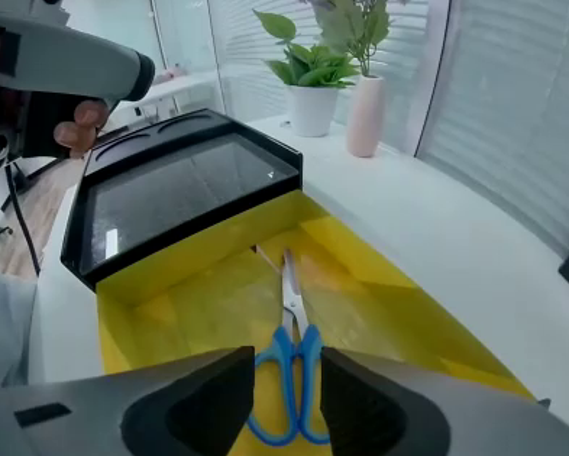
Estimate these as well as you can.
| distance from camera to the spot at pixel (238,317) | 16.4 centimetres. |
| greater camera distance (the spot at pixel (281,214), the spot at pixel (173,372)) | The spot at pixel (281,214). |
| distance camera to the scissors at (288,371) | 12.8 centimetres. |
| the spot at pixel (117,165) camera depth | 21.9 centimetres. |
